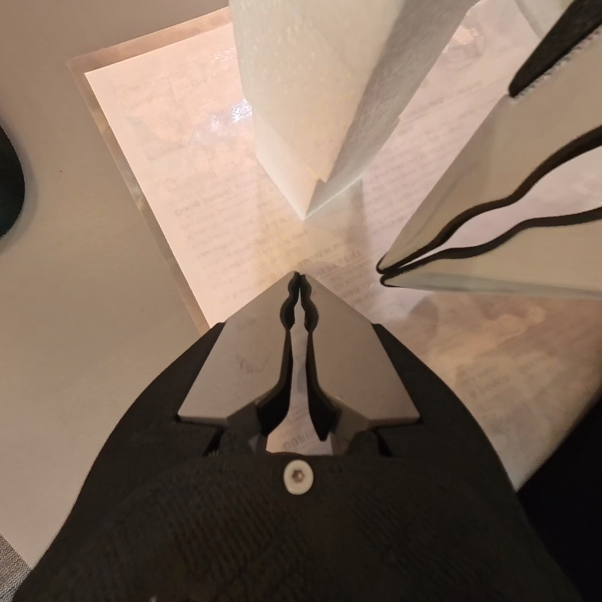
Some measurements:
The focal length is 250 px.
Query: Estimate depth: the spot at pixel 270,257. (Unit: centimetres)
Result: 15.1 centimetres
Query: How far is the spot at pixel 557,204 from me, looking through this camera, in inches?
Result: 6.4 inches
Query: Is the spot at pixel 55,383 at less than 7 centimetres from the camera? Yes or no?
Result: no
